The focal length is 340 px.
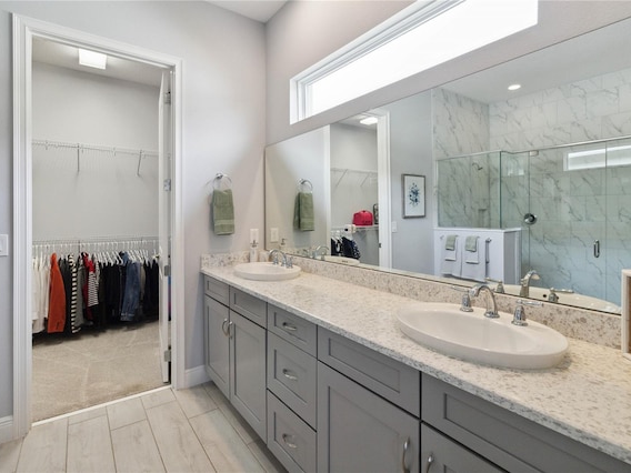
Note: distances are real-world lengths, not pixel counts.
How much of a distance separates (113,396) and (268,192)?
1.81m

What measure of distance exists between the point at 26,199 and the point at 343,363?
6.55 ft

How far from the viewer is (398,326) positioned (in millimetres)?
1190

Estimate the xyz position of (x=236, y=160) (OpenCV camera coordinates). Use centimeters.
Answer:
(-62, -59, 268)

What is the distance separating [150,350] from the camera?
3.18 m

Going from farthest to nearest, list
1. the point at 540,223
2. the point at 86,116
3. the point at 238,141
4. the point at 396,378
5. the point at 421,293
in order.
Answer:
the point at 86,116 > the point at 238,141 > the point at 421,293 > the point at 540,223 > the point at 396,378

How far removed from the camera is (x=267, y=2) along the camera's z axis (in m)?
2.54

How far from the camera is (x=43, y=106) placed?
359cm

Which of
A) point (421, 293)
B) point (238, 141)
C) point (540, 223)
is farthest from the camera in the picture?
point (238, 141)

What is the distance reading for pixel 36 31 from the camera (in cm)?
200

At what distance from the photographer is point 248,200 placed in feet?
8.98

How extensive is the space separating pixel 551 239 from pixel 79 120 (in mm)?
4442

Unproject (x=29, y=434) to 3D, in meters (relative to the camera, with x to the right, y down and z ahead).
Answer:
(-1.61, 1.12, 1.98)

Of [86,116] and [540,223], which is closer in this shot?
[540,223]

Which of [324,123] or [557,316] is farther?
[324,123]

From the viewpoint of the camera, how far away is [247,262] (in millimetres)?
2720

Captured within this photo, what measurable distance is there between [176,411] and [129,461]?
444 mm

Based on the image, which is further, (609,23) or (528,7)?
(528,7)

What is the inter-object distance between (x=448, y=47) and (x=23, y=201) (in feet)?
7.94

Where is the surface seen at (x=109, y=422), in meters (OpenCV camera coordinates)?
(-1.23, 1.12, 2.09)

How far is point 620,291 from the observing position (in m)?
1.01

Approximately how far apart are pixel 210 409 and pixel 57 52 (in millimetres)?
3593

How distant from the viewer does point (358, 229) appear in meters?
2.03
